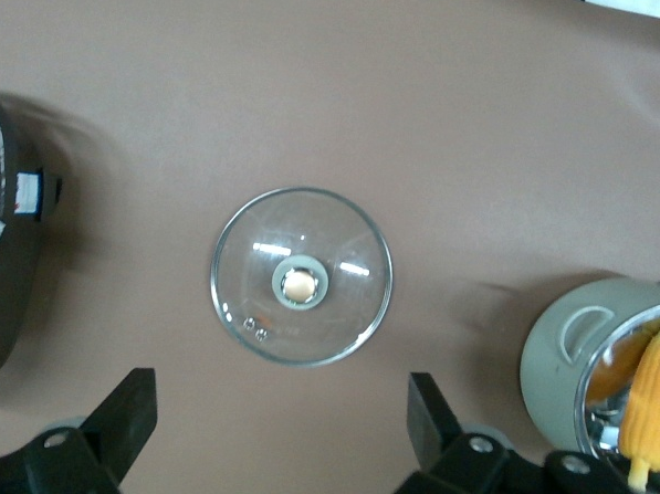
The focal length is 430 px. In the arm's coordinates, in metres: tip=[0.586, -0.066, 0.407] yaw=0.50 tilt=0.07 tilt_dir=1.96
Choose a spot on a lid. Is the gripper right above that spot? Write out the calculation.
Lid: pixel (302, 276)
Spot straight below the gripper: (300, 277)
Gap right in the picture ≈ 0.003 m
Gap up in the picture ≈ 0.001 m
Picture right, in the arm's axes = (cos(yaw), sin(yaw)) = (cos(0.50), sin(0.50)) = (0.878, 0.479)
Picture up, in the arm's axes = (-sin(yaw), cos(yaw)) = (-0.479, 0.878)
Move = gap right × picture right + gap up × picture up = 0.003 × (0.878, 0.479) + 0.001 × (-0.479, 0.878) = (0.002, 0.002) m
Target = tip + move = (0.586, -0.066) + (0.002, 0.002) = (0.588, -0.064) m
Distance to move = √(0.002² + 0.002²) = 0.003 m
Lined up (within 0.02 m)? 0.003 < 0.02, so yes
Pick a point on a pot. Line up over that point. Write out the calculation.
Pot: pixel (572, 350)
Spot straight below the gripper: (300, 277)
Gap right in the picture ≈ 0.301 m
Gap up in the picture ≈ -0.081 m
Picture right, in the arm's axes = (cos(yaw), sin(yaw)) = (cos(0.50), sin(0.50)) = (0.878, 0.479)
Picture up, in the arm's axes = (-sin(yaw), cos(yaw)) = (-0.479, 0.878)
Move = gap right × picture right + gap up × picture up = 0.301 × (0.878, 0.479) + (-0.081) × (-0.479, 0.878) = (0.303, 0.073) m
Target = tip + move = (0.586, -0.066) + (0.303, 0.073) = (0.889, 0.007) m
Distance to move = √(0.303² + 0.073²) = 0.312 m
Already lined up (within 0.02 m)? 0.312 ≥ 0.02, so no
